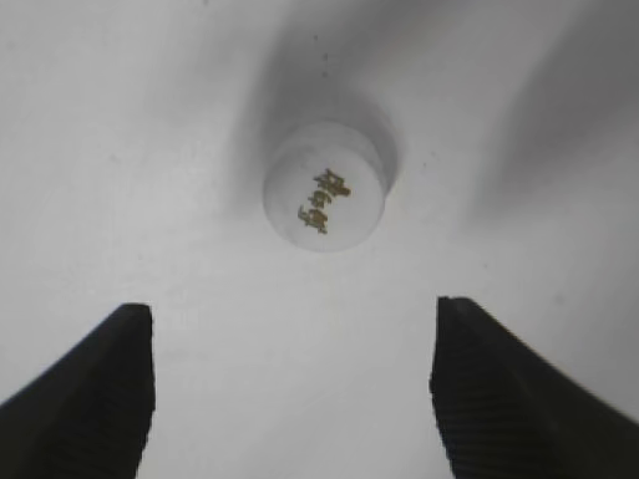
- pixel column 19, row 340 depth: 16.7 centimetres
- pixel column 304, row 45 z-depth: 12.1 centimetres
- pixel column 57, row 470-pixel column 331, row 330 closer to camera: Pixel column 57, row 470
